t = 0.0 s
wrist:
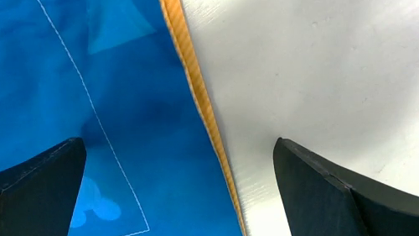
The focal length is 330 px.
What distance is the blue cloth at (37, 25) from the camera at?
133 millimeters
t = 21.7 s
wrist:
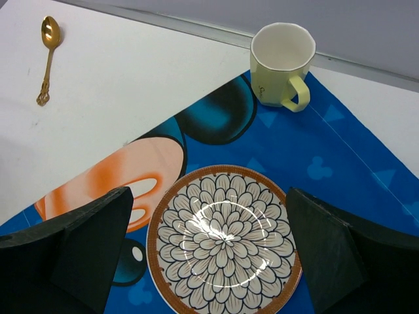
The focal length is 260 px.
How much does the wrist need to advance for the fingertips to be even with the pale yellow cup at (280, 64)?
253 millimeters
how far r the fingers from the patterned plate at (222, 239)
231 millimeters
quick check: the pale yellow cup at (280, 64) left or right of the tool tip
right
